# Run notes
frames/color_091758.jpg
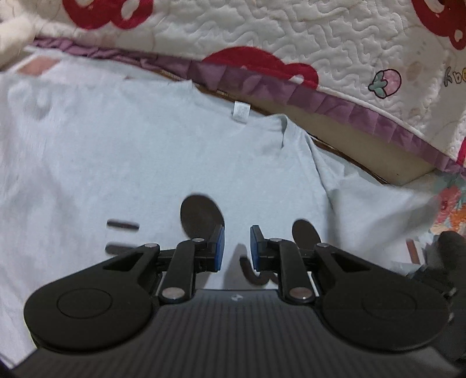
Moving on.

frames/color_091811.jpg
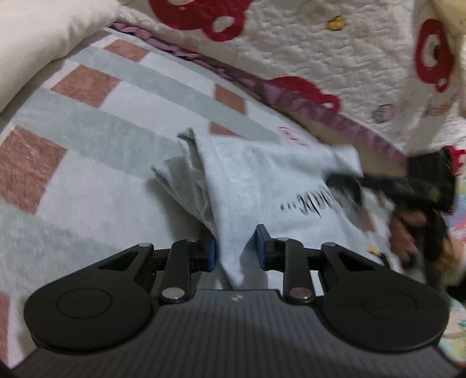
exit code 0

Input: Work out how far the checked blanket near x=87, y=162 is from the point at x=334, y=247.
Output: 7.7 inches.
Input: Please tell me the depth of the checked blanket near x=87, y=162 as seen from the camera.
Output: 6.3 inches.
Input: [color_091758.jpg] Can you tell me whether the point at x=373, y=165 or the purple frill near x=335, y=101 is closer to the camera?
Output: The purple frill near x=335, y=101.
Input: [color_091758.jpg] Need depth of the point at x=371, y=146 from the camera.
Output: 15.0 inches.
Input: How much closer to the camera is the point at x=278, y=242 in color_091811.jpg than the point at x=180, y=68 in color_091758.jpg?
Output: 7.4 inches.
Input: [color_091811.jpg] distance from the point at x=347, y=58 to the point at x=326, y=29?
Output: 3.1 inches.
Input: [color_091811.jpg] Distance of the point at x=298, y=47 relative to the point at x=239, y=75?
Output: 5.3 inches.
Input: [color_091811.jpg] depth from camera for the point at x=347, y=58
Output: 13.9 inches.
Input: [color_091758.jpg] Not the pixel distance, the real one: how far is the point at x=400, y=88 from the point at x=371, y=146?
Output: 5.6 inches.
